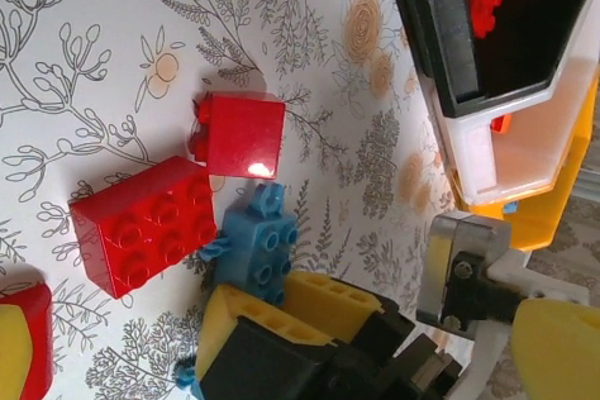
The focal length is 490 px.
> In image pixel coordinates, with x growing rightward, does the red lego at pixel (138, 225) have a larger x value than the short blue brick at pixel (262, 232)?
no
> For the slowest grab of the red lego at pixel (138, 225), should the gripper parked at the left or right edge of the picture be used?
right
